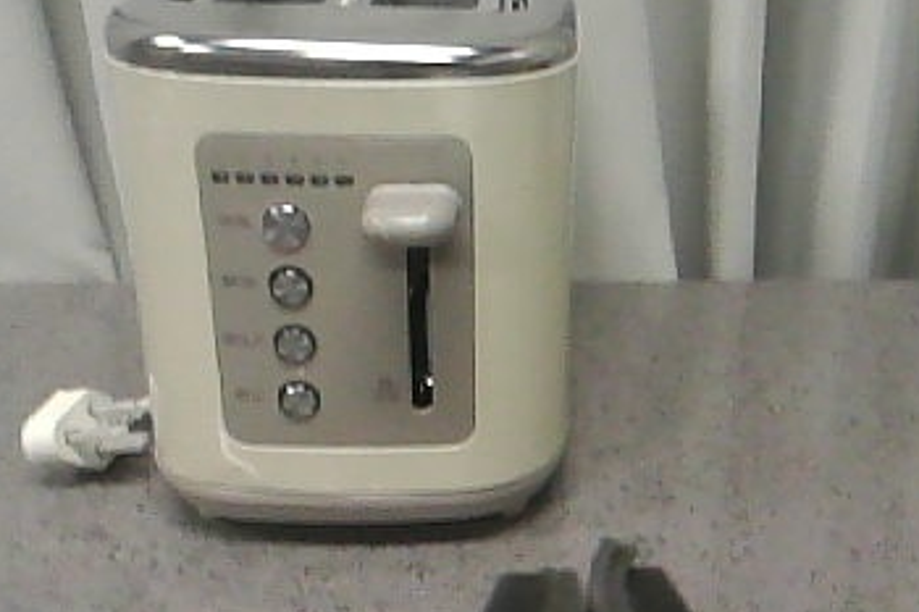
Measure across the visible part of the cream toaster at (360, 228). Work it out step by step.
Physical size ≈ 14.2 cm
Edge pixels: (127, 228), (571, 228)
Apparent size = 571 - 127 = 444 px
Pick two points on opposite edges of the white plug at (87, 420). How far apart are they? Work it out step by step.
Physical size ≈ 3.0 cm
Edge pixels: (81, 469), (92, 391)
Apparent size = √((92 - 81)² + (469 - 391)²) = 79 px
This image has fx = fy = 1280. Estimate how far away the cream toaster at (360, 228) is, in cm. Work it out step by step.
Depth = focal length · physical size / apparent size = 1280 · 14.2 / 444 = 40.9 cm
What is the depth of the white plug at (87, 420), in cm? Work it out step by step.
Depth = focal length · physical size / apparent size = 1280 · 3.0 / 79 = 48.6 cm
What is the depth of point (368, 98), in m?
0.385
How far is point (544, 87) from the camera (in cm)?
40.1
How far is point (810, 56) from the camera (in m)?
0.669
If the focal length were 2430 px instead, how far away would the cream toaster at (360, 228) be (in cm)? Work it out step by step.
Depth = focal length · physical size / apparent size = 2430 · 14.2 / 444 = 77.7 cm
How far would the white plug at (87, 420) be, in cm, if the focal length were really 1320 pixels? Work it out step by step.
Depth = focal length · physical size / apparent size = 1320 · 3.0 / 79 = 50.1 cm
